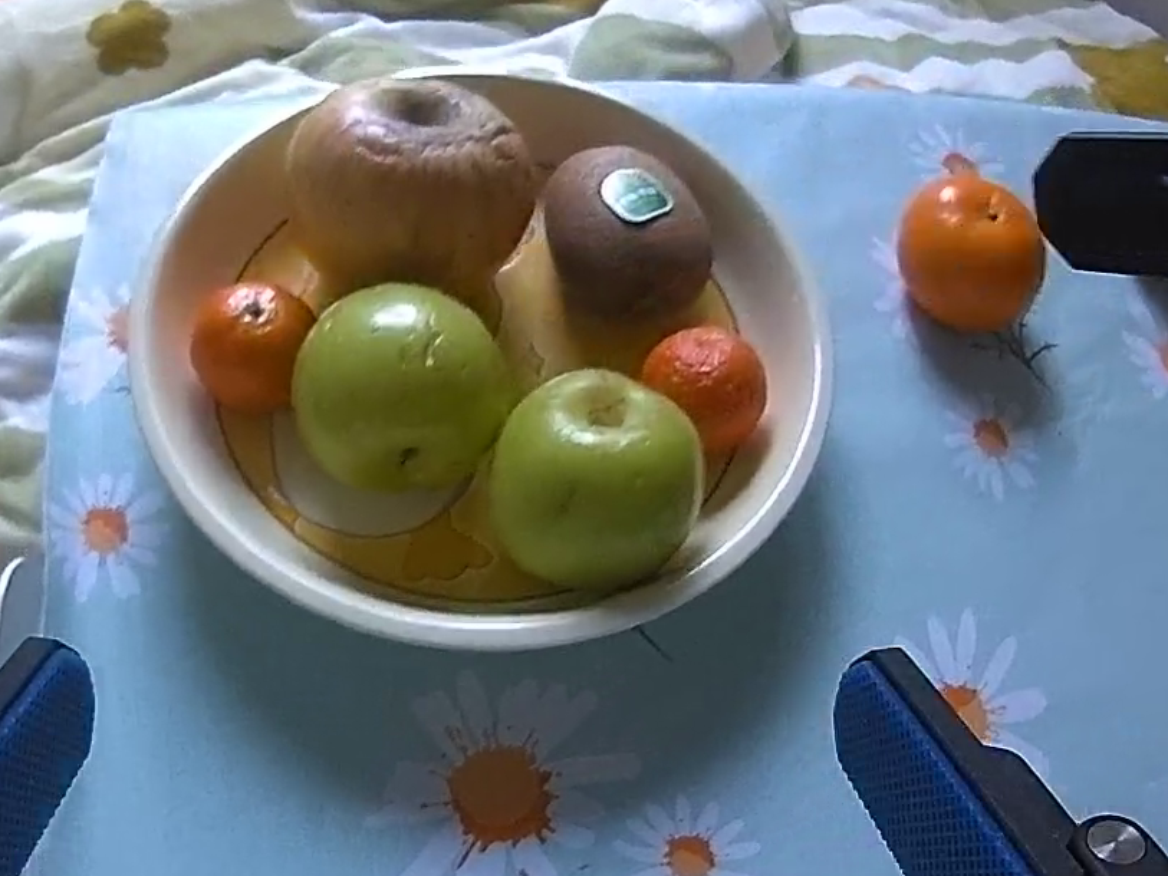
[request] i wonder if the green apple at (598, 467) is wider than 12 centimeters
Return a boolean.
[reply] false
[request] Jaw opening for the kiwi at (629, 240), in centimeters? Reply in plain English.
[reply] The true width of the kiwi at (629, 240) is 4.8 centimeters.
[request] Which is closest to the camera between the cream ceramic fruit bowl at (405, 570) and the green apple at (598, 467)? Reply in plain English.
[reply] From the camera's viewpoint, the closer of the cream ceramic fruit bowl at (405, 570) and the green apple at (598, 467) is the green apple.
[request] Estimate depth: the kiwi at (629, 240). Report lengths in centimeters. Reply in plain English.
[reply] The distance between the lens and the kiwi at (629, 240) is 24.9 centimeters.
